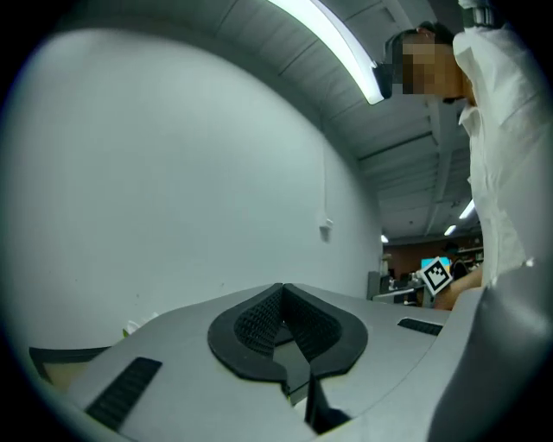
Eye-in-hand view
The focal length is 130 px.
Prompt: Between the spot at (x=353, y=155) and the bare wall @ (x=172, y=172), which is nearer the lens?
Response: The bare wall @ (x=172, y=172), I think.

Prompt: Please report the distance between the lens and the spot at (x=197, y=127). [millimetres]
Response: It's 380 millimetres away.

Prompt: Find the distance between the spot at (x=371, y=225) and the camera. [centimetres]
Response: Its depth is about 150.7 centimetres.

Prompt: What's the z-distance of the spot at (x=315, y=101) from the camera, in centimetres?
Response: That's 102.9 centimetres.

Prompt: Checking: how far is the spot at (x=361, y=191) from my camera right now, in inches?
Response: The spot at (x=361, y=191) sits about 55.6 inches away.

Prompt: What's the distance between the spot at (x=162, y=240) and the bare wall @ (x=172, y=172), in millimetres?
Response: Best guess: 207 millimetres.

